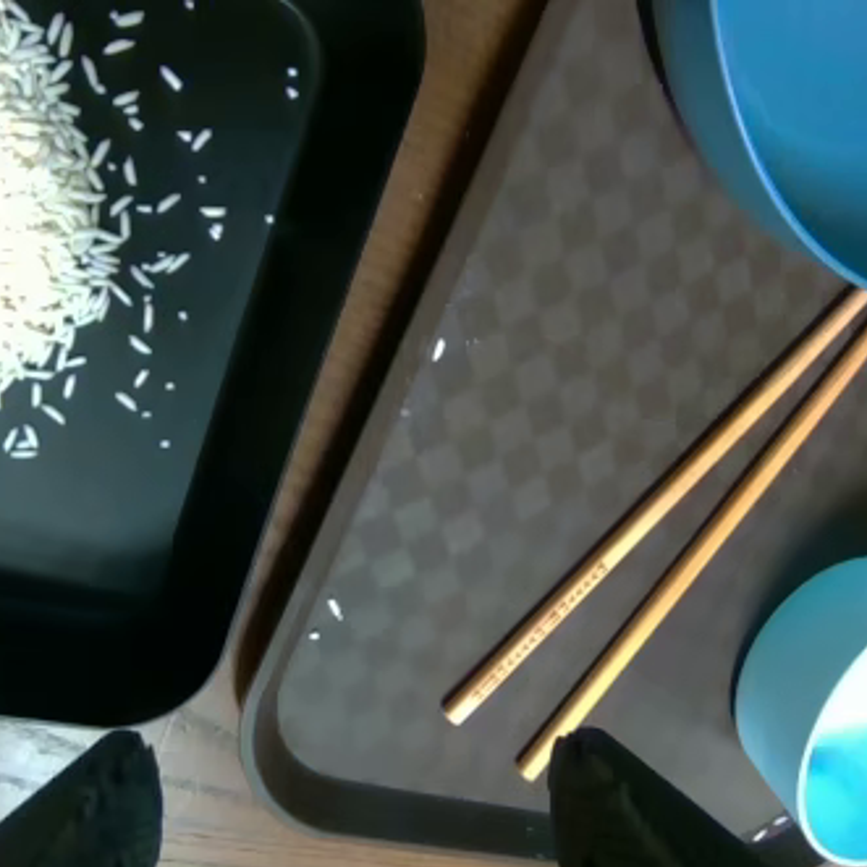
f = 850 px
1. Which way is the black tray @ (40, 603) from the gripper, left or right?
Left, judging by the image.
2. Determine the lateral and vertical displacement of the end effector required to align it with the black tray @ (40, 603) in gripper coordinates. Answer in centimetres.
Go 8.4 cm to the left and 6.3 cm down.
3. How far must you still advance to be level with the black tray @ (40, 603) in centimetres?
About 12.3 cm.
